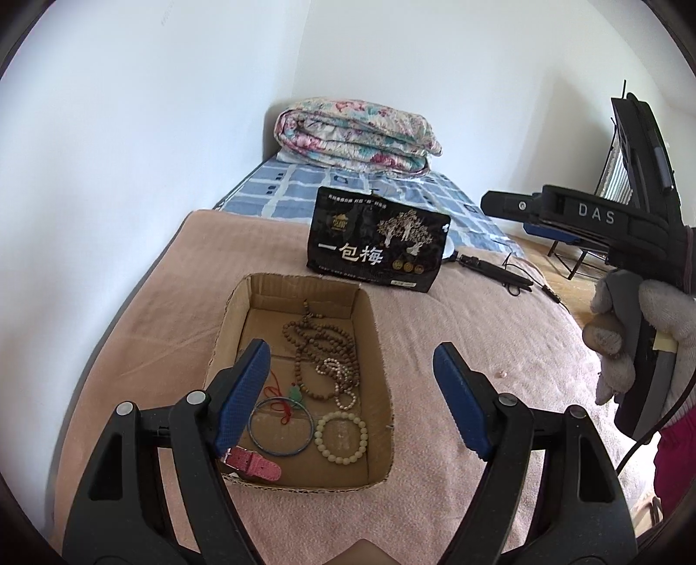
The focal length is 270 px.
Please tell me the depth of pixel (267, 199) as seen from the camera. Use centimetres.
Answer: Somewhere near 74.2 cm.
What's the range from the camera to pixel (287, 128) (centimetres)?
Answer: It's about 98.5 cm away.
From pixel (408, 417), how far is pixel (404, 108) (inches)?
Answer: Close to 63.7 in.
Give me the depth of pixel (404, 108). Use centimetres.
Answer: Somewhere near 136.9 cm.
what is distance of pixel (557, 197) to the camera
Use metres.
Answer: Estimated at 0.100 m.
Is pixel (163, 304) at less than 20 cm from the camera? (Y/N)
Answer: N.
